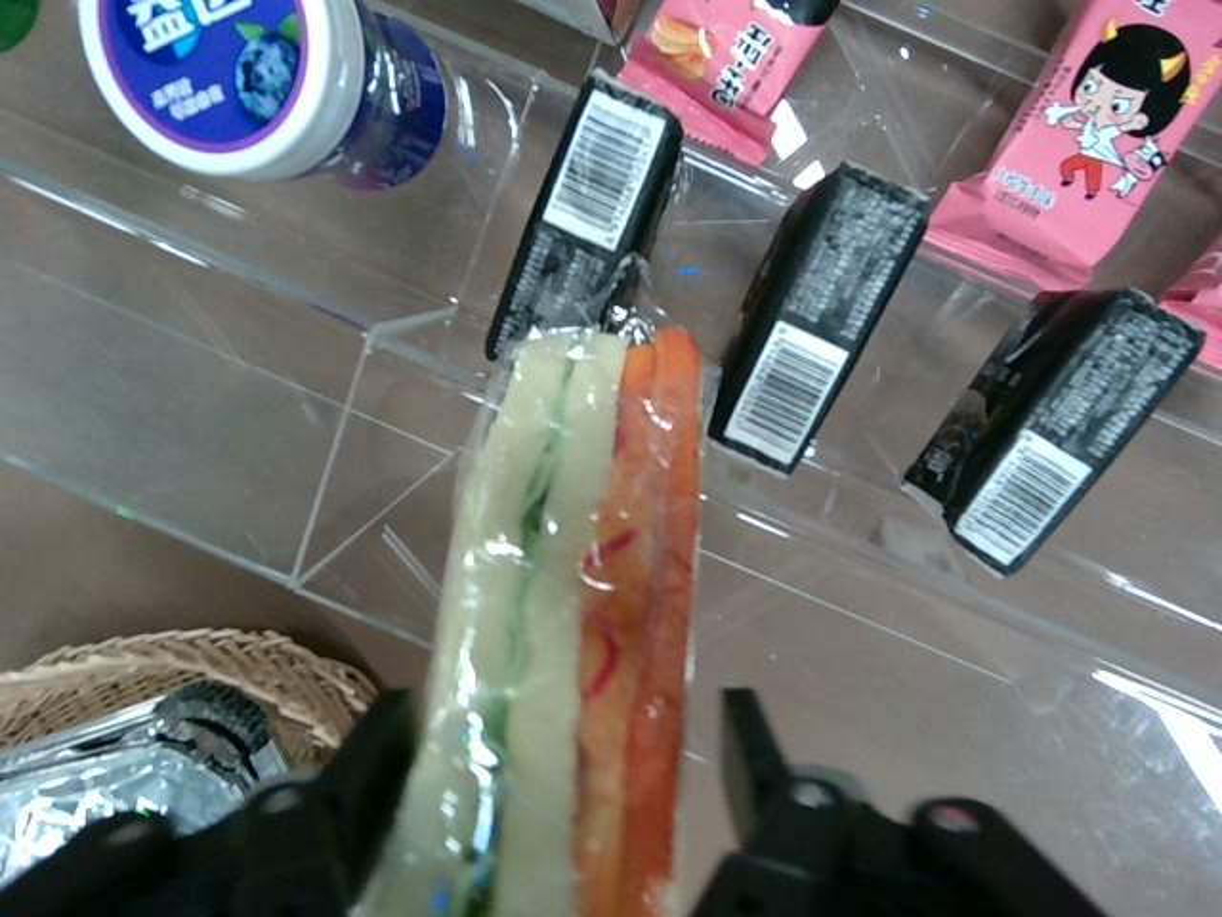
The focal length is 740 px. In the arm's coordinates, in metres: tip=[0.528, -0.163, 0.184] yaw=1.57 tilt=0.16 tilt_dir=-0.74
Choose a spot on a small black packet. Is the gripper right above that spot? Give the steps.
Small black packet: at (1075, 377)
Spot straight below the gripper: (573, 712)
Gap right in the image ≈ 0.118 m
Gap up in the image ≈ 0.063 m
Image right, in the arm's axes = (cos(yaw), sin(yaw)) = (cos(1.57), sin(1.57)) = (0.001, 1.000)
Image up, in the arm's axes = (-sin(yaw), cos(yaw)) = (-1.000, 0.001)
Move = gap right × image right + gap up × image up = 0.118 × (0.001, 1.000) + 0.063 × (-1.000, 0.001) = (-0.063, 0.118) m
New position = tip + move = (0.528, -0.163) + (-0.063, 0.118) = (0.465, -0.045) m
Length of the move = √((-0.063)² + 0.118²) = 0.134 m
Lined up (within 0.02 m)? 0.134 ≥ 0.02, so no
